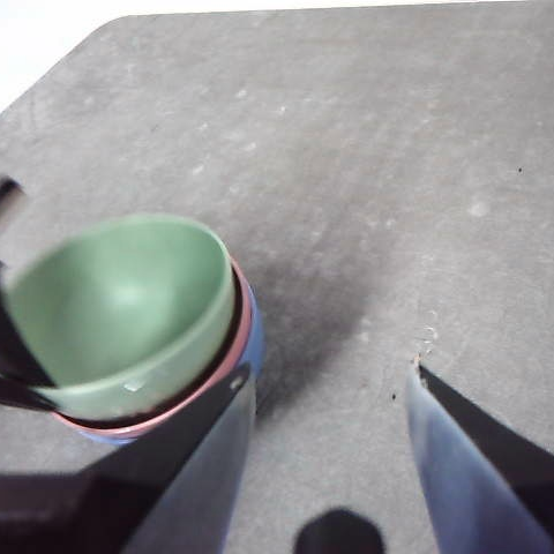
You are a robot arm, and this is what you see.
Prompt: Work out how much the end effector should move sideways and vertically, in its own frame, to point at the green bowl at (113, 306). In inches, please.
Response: Left by 6.2 in, down by 3.4 in

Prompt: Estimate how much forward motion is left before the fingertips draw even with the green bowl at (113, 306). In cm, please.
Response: Approximately 23.0 cm

